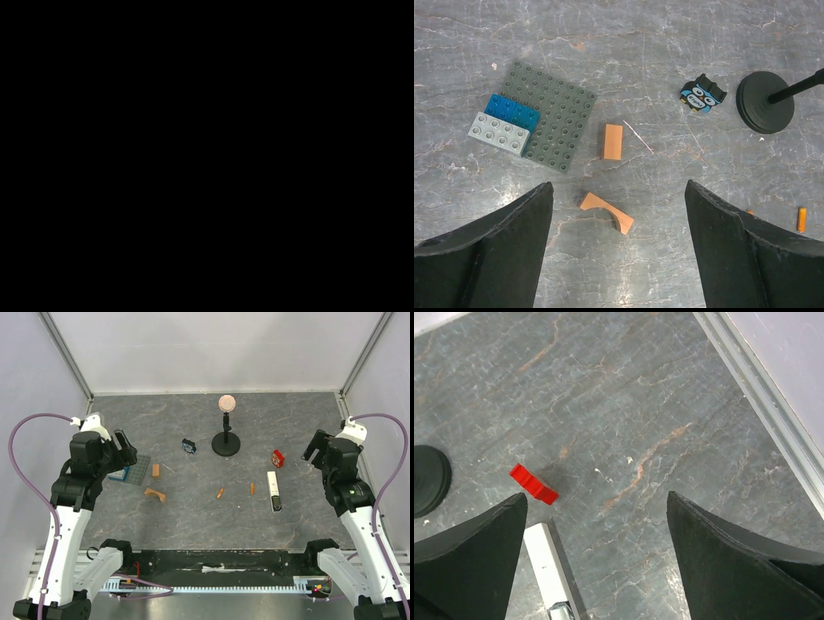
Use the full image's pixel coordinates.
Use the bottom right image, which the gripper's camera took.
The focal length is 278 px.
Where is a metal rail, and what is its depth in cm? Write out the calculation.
Position in the image: (776, 421)
Edge pixels: (773, 440), (800, 423)
Apparent size = √((800 − 773)² + (440 − 423)²) = 32 px
True size ≈ 4.3 cm
Distance from the camera = focal length × true size / apparent size = 278 × 4.3 / 32 = 37.4 cm
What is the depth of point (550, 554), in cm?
34.5
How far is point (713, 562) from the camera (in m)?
0.089
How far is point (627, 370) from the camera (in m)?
0.426
